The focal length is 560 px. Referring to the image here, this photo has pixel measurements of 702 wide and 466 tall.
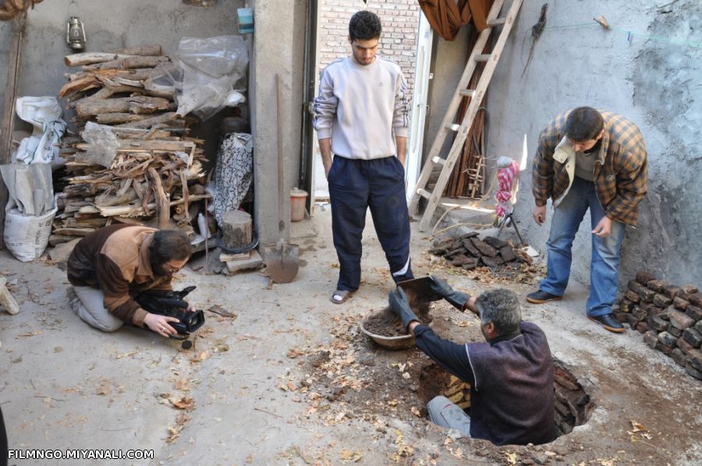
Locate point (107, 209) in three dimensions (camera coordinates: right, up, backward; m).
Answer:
(-2.37, 0.23, -5.40)

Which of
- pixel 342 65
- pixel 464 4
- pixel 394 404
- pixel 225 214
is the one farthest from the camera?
pixel 464 4

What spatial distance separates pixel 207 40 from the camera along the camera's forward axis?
19.9ft

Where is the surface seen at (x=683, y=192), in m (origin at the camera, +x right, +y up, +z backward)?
(2.59, 0.32, -4.32)

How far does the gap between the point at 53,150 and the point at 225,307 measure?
2720 millimetres

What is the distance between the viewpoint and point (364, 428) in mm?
3334

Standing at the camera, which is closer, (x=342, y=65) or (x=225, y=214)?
(x=342, y=65)

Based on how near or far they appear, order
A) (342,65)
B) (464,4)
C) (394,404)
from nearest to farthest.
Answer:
1. (394,404)
2. (342,65)
3. (464,4)

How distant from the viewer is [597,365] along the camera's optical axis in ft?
13.5

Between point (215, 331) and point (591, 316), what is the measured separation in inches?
124

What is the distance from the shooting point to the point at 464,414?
11.8ft

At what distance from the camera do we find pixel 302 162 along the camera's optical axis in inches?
287

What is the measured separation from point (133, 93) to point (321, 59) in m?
7.08

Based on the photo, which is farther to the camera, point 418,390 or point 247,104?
point 247,104

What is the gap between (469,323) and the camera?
15.3ft

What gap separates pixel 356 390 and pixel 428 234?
11.7 ft

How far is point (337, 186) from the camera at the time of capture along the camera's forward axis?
4672 millimetres

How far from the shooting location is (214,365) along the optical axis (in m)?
3.96

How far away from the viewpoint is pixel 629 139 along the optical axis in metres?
4.21

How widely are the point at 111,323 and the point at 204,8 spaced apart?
382 cm

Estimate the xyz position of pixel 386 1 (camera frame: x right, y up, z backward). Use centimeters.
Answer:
(74, 484, -1159)

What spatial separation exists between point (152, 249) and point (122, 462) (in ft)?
4.41
